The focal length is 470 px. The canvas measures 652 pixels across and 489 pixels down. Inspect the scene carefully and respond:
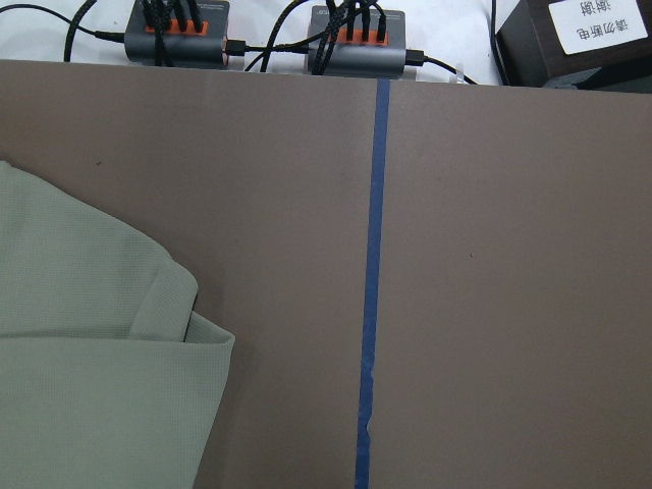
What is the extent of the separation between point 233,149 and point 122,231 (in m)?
0.104

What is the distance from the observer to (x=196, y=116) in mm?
367

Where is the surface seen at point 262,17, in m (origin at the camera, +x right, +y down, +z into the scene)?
(-0.066, -0.230, 0.482)

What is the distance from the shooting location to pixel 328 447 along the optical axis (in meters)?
0.344

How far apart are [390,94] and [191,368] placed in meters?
0.256

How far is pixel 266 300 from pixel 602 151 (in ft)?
0.942

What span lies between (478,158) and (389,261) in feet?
0.351

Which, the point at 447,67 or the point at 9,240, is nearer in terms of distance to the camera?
the point at 9,240

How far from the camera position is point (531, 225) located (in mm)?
363

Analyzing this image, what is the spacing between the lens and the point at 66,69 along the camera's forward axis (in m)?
0.368

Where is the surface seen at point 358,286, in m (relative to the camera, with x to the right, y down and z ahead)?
(0.023, 0.033, 0.356)

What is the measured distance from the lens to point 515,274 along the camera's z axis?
360 millimetres

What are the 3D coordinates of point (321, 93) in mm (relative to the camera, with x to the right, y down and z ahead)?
(-5, -118, 371)

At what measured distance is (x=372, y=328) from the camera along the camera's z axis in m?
0.354

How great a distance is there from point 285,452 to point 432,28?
42.4cm

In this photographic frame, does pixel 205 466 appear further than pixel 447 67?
No

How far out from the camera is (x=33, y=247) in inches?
13.96

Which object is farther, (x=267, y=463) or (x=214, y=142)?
(x=214, y=142)

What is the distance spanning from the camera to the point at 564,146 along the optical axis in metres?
0.370

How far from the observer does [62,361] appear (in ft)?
1.128

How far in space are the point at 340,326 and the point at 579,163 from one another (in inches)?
8.88
